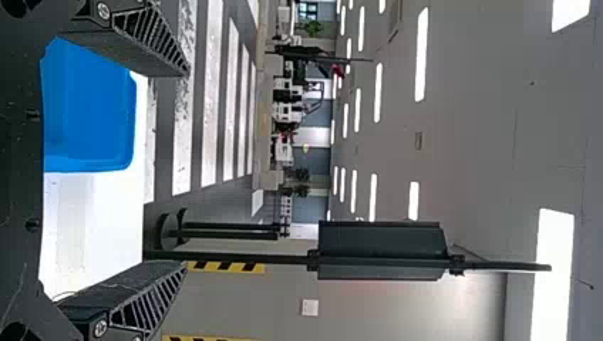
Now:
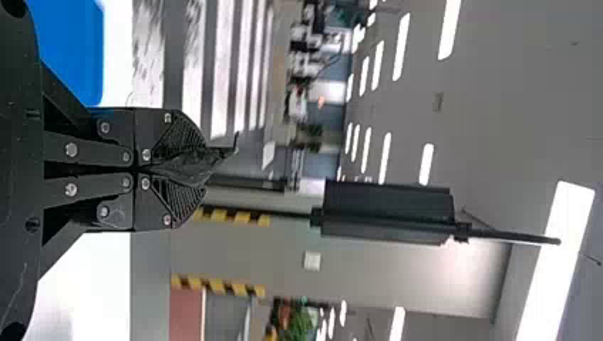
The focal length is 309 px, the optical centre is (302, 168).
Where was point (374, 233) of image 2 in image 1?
[371, 272]
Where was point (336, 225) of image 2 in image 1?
[332, 267]
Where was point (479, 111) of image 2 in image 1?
[458, 147]
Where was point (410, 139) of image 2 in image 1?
[396, 179]
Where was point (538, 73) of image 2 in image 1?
[505, 110]
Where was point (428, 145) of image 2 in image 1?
[414, 183]
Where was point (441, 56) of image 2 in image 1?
[417, 98]
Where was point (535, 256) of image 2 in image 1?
[531, 284]
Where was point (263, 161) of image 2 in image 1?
[253, 207]
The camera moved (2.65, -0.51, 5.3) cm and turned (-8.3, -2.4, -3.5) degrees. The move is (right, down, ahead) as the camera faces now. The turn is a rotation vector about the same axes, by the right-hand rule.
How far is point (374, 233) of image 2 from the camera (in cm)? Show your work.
Same point in image 1: (371, 272)
Lens distortion: small
Corrected for the turn = (371, 272) rotated by (8.3, 2.4, 3.5) degrees = (377, 229)
Disparity in y = 229 - 233 = -4 px, too small to triangulate
Depth by eye ≈ 165.1 cm
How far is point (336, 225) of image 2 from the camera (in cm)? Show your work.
Same point in image 1: (332, 267)
Lens distortion: small
Corrected for the turn = (332, 267) rotated by (8.3, 2.4, 3.5) degrees = (339, 222)
Disparity in x = 339 - 336 = 3 px, too small to triangulate
Depth by eye ≈ 161.4 cm
